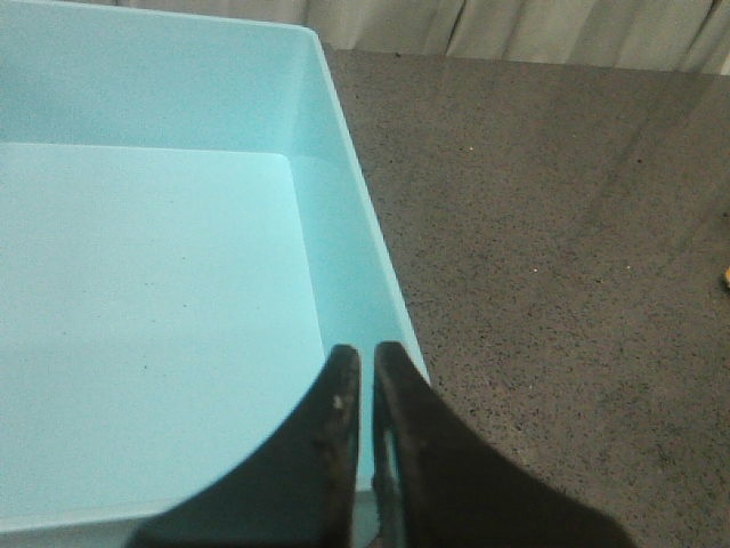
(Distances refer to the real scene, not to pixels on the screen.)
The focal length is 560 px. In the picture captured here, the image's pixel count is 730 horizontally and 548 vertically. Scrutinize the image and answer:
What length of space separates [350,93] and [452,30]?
0.165 metres

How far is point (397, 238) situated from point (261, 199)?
10.1 cm

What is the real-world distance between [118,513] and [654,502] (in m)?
0.265

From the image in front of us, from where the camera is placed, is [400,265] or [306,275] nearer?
[306,275]

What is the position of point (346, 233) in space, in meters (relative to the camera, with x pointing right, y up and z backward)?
(-0.010, 0.009, -0.279)

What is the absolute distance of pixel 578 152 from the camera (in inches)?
21.69

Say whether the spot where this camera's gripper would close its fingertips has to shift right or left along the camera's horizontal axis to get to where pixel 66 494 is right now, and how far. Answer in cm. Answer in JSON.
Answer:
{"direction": "left", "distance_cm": 12.8}

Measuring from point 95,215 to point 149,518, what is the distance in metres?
0.256

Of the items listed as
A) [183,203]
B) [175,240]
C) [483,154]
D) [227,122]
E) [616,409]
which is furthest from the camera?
[483,154]

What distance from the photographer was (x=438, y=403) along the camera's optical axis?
3.42 inches

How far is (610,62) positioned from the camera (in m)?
0.729

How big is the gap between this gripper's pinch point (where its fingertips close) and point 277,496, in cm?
5.7

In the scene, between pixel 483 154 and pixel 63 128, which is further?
pixel 483 154

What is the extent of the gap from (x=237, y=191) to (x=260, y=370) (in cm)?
15.0

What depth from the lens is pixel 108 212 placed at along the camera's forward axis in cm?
36.4

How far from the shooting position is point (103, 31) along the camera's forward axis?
0.355m

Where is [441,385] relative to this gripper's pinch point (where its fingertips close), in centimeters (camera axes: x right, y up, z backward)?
(4.4, -4.4, -20.5)

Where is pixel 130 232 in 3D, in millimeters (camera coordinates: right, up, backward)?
(-148, 12, -355)

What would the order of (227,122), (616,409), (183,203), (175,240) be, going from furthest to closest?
(227,122)
(183,203)
(175,240)
(616,409)

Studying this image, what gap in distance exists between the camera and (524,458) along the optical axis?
298mm

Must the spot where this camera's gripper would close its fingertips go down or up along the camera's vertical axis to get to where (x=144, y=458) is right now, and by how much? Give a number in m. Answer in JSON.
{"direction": "down", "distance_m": 0.062}

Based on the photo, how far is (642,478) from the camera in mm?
302

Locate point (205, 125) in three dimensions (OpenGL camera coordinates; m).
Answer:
(-0.116, 0.092, -0.411)

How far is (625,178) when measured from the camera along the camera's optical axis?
531 millimetres

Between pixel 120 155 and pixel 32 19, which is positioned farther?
pixel 120 155

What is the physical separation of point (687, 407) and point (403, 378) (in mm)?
321

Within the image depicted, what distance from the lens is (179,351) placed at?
0.989 feet
